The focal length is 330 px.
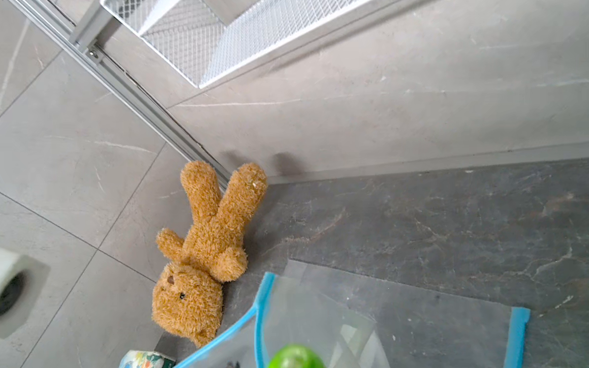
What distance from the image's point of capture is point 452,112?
44.2 centimetres

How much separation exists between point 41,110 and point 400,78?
2.001 feet

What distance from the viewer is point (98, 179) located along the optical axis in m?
0.642

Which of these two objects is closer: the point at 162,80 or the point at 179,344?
the point at 179,344

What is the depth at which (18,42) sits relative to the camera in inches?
22.17

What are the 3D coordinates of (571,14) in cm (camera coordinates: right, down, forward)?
(24.7, -14.1, 31.5)

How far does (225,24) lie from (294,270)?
0.352 m

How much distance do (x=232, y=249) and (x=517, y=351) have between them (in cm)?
38.8

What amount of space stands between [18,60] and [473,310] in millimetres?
774

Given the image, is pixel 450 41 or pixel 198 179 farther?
pixel 198 179

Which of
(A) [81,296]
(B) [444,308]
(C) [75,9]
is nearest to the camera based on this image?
(B) [444,308]

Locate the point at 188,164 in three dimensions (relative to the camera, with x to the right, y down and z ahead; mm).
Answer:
(-210, -34, 643)

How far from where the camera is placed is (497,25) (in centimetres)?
34.4

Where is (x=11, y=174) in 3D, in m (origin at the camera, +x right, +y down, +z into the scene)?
(-0.486, -0.014, 0.542)

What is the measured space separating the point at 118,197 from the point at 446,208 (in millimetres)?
605

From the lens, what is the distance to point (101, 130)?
2.139 ft

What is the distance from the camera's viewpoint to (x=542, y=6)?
1.044ft

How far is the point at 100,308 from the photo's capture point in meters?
0.628

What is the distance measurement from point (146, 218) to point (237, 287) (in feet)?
0.893

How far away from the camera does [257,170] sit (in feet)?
1.914

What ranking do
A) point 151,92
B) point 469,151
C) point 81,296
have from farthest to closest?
point 151,92
point 81,296
point 469,151

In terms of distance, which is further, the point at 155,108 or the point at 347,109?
the point at 155,108

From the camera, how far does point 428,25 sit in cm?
36.9
